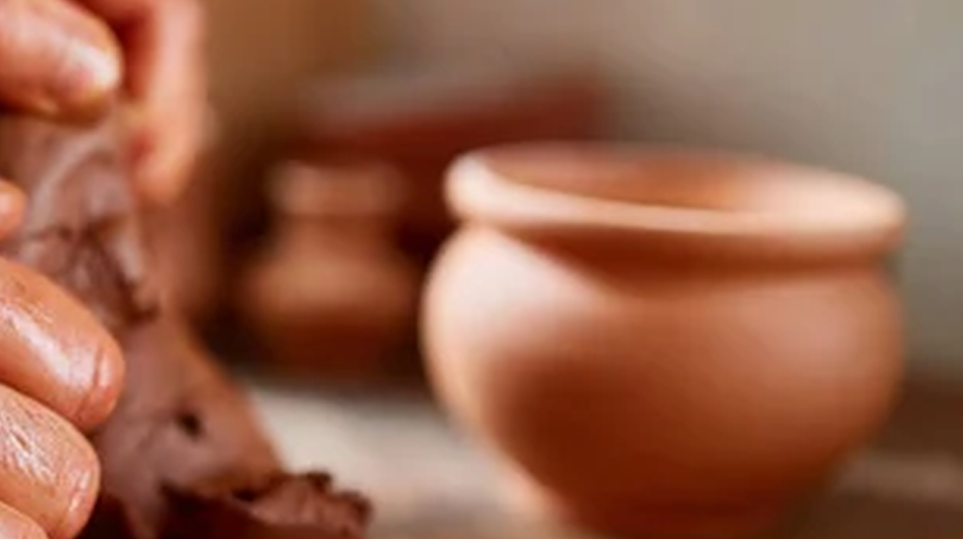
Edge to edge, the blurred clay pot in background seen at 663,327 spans 12.1 centimetres.
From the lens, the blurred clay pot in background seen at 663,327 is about 62.6 centimetres away.
